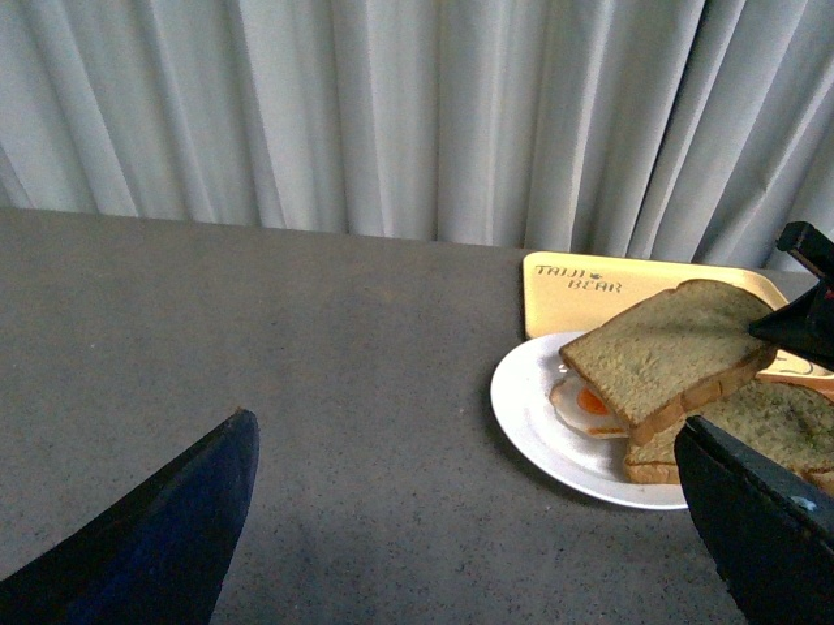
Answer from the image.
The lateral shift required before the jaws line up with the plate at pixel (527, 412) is 0.083 m to the right.
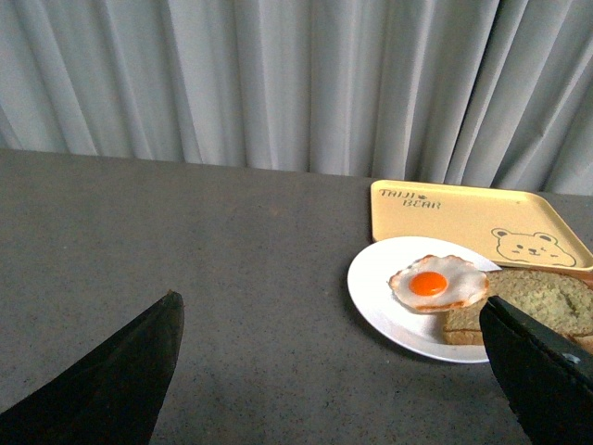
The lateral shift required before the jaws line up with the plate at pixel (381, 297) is 0.093 m to the right.
